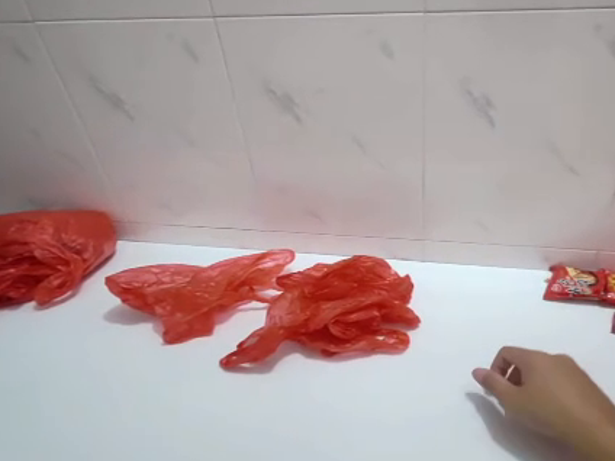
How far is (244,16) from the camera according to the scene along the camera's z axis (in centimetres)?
54.1

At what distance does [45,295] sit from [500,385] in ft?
2.059

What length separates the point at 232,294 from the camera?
63.0 cm

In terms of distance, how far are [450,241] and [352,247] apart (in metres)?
0.157

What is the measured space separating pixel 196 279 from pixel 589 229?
1.788 feet

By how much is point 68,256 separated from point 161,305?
21.8 centimetres

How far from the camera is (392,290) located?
59.7 centimetres

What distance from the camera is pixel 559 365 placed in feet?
1.291

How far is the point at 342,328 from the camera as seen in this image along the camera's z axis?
52.6 centimetres

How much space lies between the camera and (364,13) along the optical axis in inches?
19.21

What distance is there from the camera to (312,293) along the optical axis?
0.569 meters

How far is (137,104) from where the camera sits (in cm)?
68.9

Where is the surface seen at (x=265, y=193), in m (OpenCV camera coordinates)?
(-0.061, -0.076, 0.723)

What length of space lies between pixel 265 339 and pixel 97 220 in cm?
46.6

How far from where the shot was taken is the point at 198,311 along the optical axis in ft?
1.996

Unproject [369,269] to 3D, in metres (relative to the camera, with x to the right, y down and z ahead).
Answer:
(0.079, 0.065, 0.576)

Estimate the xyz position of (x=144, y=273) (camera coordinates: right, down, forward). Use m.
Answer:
(-0.207, 0.073, 0.660)
